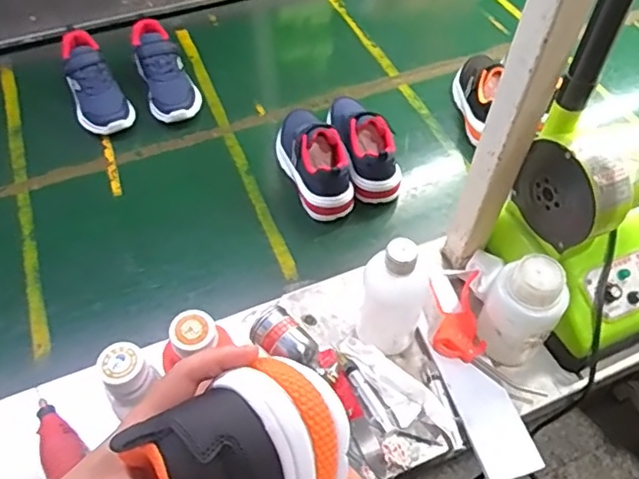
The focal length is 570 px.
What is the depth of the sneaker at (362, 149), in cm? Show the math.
Opposite edges: (347, 97), (388, 202)
Actual size across the line of sight ≈ 18.5 cm
Apparent size = √((388 − 347)² + (202 − 97)²) = 113 px
Distance = focal length × actual size ÷ apparent size = 570 × 18.5 ÷ 113 = 93.3 cm
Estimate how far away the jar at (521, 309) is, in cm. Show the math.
Opposite edges: (521, 258), (521, 364)
Actual size across the line of sight ≈ 12.4 cm
Apparent size = 364 − 258 = 106 px
Distance = focal length × actual size ÷ apparent size = 570 × 12.4 ÷ 106 = 66.7 cm
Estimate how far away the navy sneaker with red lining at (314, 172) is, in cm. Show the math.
Opposite edges: (290, 112), (343, 217)
Actual size across the line of sight ≈ 18.8 cm
Apparent size = √((343 − 290)² + (217 − 112)²) = 118 px
Distance = focal length × actual size ÷ apparent size = 570 × 18.8 ÷ 118 = 90.8 cm
